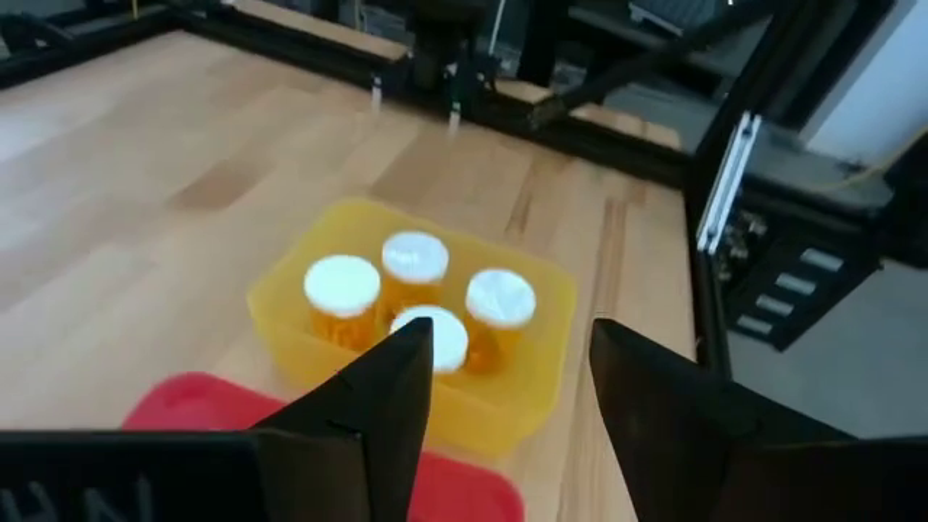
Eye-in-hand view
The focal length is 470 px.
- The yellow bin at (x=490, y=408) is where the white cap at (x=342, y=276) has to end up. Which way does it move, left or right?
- right
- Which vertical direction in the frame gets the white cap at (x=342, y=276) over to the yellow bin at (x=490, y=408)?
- down
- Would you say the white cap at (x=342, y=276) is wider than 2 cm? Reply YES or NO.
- YES
